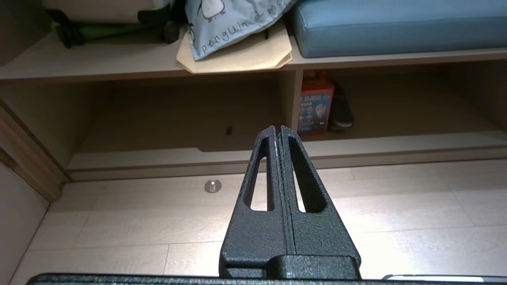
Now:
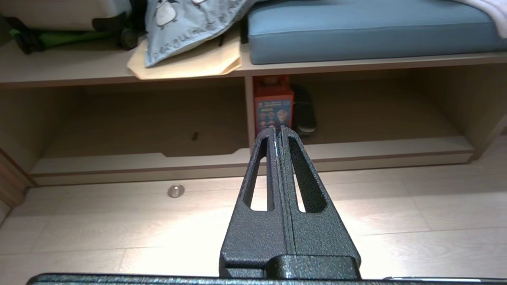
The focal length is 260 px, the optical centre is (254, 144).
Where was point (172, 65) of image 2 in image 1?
[221, 59]
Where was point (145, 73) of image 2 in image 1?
[196, 66]
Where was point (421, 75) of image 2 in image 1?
[453, 68]
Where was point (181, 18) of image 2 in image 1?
[229, 10]
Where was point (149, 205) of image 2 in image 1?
[187, 200]
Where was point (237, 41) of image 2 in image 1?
[284, 34]
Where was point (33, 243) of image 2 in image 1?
[76, 238]
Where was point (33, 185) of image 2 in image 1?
[68, 180]
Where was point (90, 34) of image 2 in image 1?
[131, 27]
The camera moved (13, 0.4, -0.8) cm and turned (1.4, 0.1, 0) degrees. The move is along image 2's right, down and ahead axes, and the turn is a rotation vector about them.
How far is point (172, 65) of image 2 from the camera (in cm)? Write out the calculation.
Match in image 1: (221, 59)
Lens distortion: small
Corrected for the turn = (221, 59) rotated by (-1.4, -0.1, 0) degrees = (221, 66)
Disparity in x = 221 − 172 = 49 px
Pixels from centre = 221 − 254 = -33 px
Depth = (focal length × move right − pixels from centre × move ahead) ÷ disparity = (260 × 13 − (-33) × (-0.8)) ÷ 49 = (3380 − 26.4) ÷ 49 = 3353.6 ÷ 49 = 68.4 cm
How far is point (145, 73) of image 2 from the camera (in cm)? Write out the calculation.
Match in image 1: (196, 66)
Lens distortion: small
Corrected for the turn = (196, 66) rotated by (-1.4, -0.1, 0) degrees = (196, 73)
Disparity in x = 196 − 145 = 51 px
Pixels from centre = 196 − 254 = -58 px
Depth = (focal length × move right − pixels from centre × move ahead) ÷ disparity = (260 × 13 − (-58) × (-0.8)) ÷ 51 = (3380 − 46.4) ÷ 51 = 3333.6 ÷ 51 = 65.4 cm
